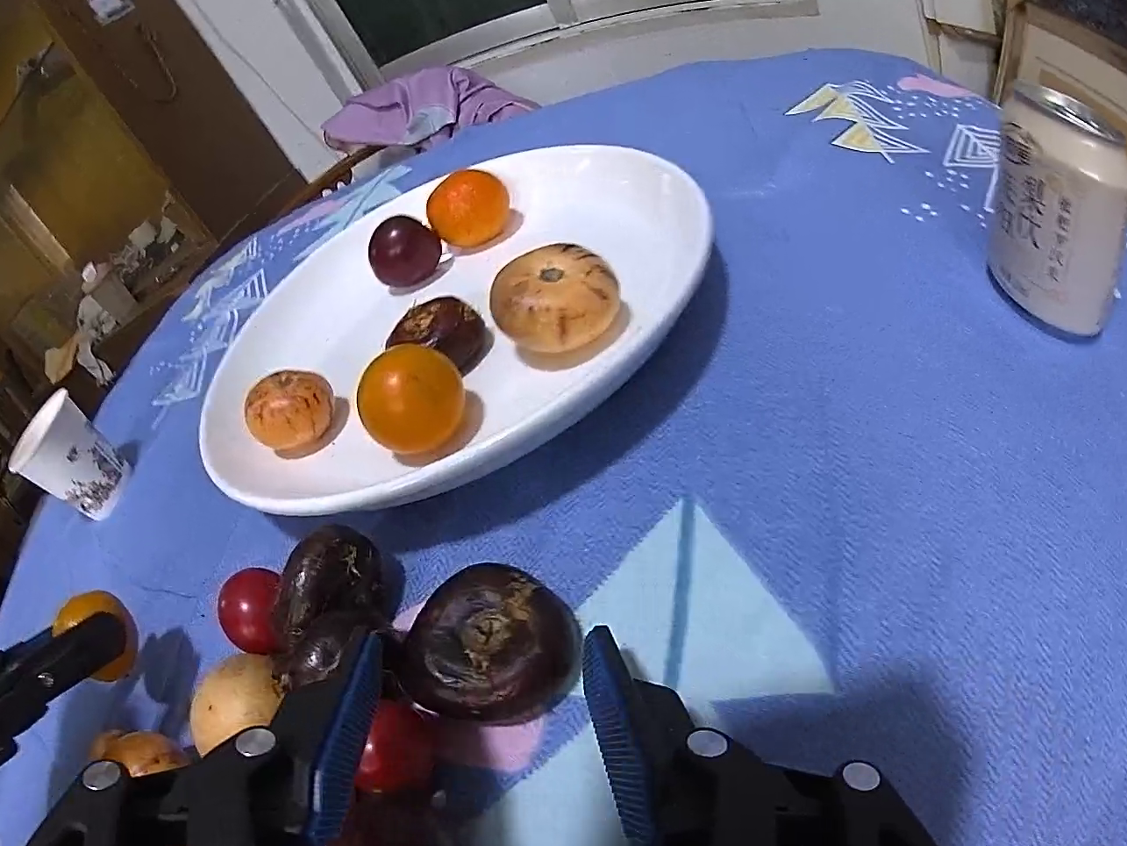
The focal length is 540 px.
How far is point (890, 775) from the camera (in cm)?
8.8
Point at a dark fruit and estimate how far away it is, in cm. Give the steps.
Pixel: (492, 641)
Opposite edges: (421, 608), (564, 694)
Size in the image = √((564 - 421)² + (694 - 608)²) = 167 px
Real size ≈ 4.4 cm
Depth = focal length · real size / size in the image = 540 · 4.4 / 167 = 14.2 cm
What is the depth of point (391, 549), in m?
0.191
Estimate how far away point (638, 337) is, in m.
0.144
